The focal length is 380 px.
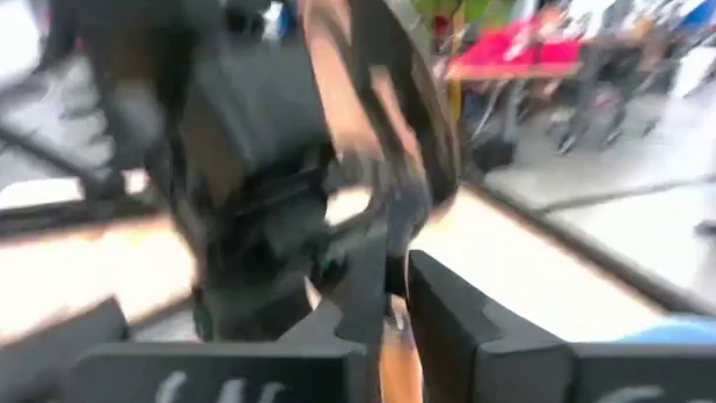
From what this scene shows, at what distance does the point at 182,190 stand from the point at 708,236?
2.869 metres

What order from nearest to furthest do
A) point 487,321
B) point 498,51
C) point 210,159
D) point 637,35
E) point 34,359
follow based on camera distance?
1. point 487,321
2. point 34,359
3. point 210,159
4. point 498,51
5. point 637,35

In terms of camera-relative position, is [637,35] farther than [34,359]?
Yes

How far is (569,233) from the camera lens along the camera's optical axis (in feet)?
1.504

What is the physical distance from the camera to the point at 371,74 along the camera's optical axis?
0.333 ft

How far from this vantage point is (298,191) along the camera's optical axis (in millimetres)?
146

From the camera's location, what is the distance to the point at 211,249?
0.132 m

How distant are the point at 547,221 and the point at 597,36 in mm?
3083

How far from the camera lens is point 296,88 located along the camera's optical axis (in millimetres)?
123

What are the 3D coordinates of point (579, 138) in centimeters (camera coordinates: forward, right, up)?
(365.0, 216.0, 61.4)

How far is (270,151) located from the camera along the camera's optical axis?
129mm

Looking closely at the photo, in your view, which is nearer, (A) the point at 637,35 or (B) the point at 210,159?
(B) the point at 210,159

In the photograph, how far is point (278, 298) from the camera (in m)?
0.130

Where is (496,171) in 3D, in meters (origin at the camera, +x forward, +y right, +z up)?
(2.955, 1.087, 0.231)

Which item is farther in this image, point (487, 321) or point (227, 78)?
point (227, 78)

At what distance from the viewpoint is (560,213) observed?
2.336 meters

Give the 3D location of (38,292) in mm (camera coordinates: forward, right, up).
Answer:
(370, -319, -91)

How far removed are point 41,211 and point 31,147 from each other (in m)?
0.094

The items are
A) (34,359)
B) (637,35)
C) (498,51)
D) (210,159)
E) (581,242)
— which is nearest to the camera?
(34,359)

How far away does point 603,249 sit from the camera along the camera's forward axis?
1.395ft

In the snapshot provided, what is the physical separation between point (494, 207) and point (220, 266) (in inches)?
19.03

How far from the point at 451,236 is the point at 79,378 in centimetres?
46.1

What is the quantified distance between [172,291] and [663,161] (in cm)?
398.3
